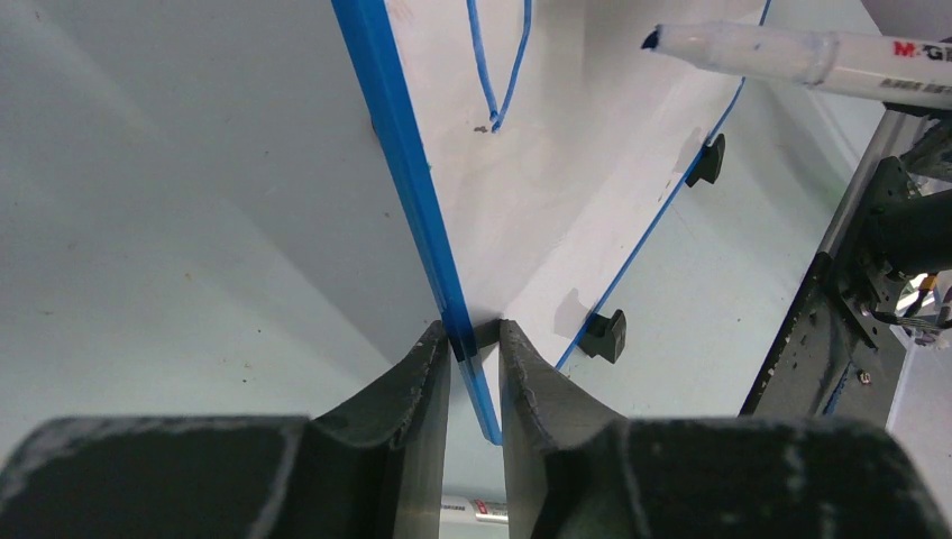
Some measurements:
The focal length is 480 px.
[request] If you kept only the pixel columns with index below width / 2, would the marker at (890, 70) still be visible?
[reply] No.
[request] Which direction in the camera image, left or right, would you advise sending the gripper so it ends up nearer the marker at (890, 70)?
[reply] Right.
